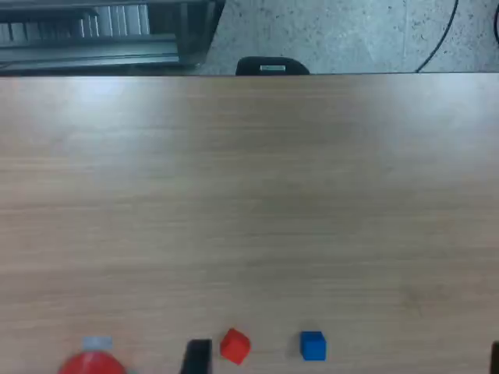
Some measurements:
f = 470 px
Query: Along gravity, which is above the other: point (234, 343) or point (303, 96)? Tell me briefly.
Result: The one that's higher is point (234, 343).
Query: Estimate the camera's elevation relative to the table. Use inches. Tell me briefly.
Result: The camera is 21.2 inches above the table.
